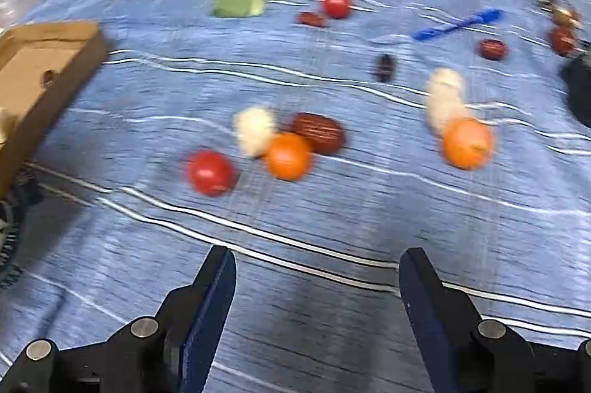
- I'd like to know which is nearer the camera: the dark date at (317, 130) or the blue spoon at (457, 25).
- The dark date is closer.
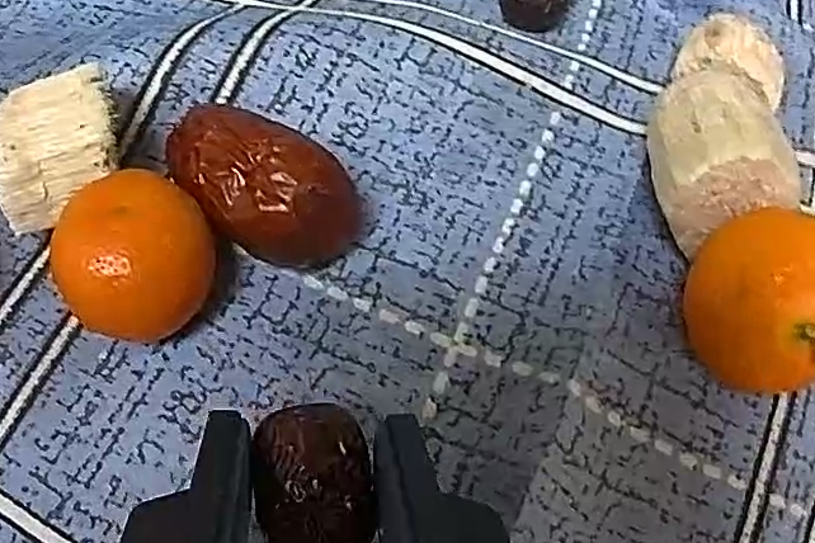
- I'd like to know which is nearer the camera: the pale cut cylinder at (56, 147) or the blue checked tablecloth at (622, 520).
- The blue checked tablecloth is closer.
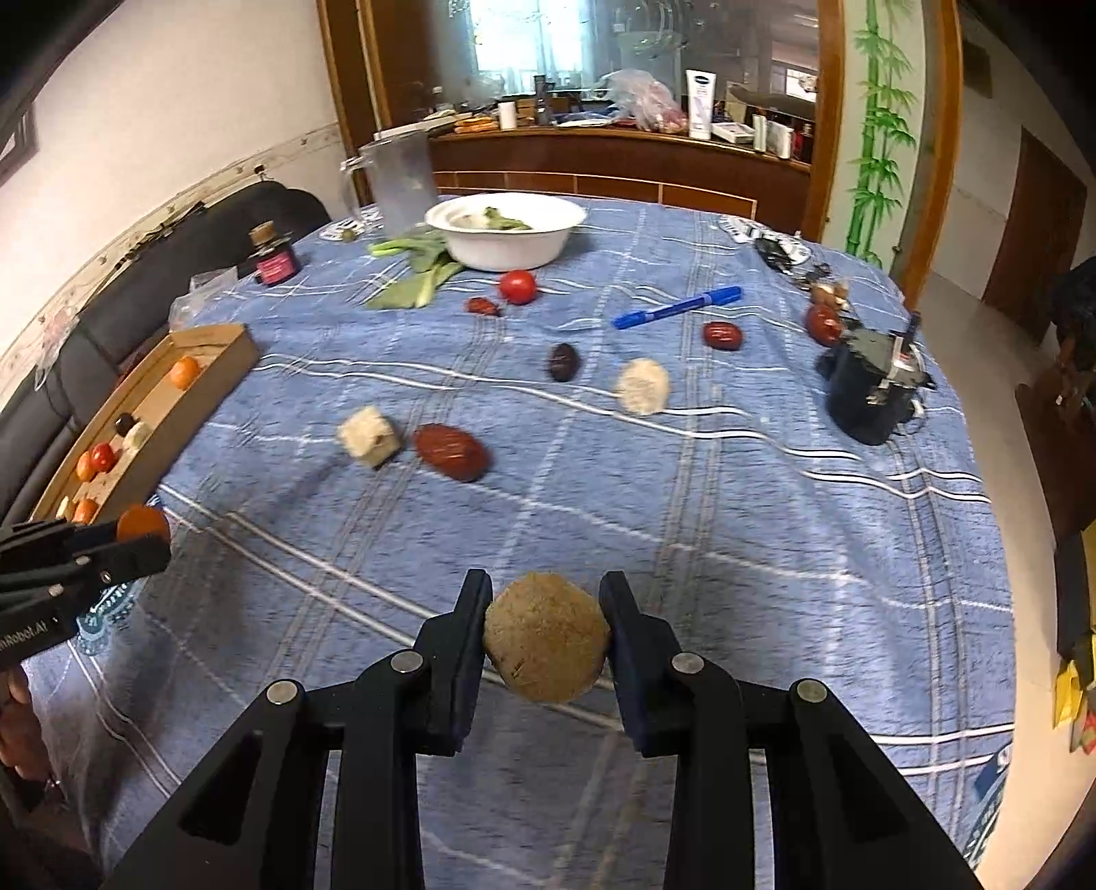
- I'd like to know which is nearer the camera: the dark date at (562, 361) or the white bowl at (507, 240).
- The dark date is closer.
